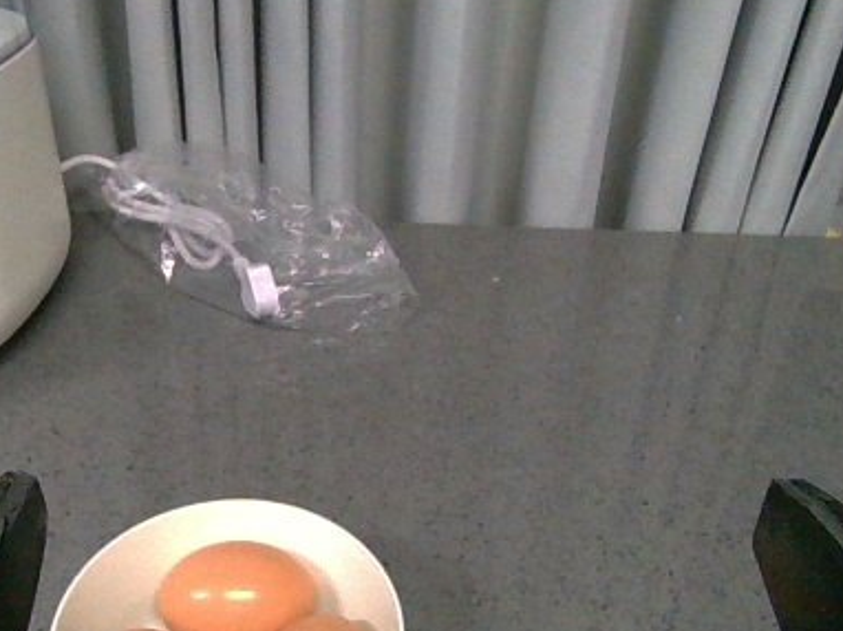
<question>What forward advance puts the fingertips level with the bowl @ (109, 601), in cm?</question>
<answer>14.6 cm</answer>
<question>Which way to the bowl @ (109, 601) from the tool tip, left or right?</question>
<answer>left</answer>
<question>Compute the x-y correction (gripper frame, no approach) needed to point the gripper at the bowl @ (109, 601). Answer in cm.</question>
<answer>left 8.3 cm, down 18.4 cm</answer>
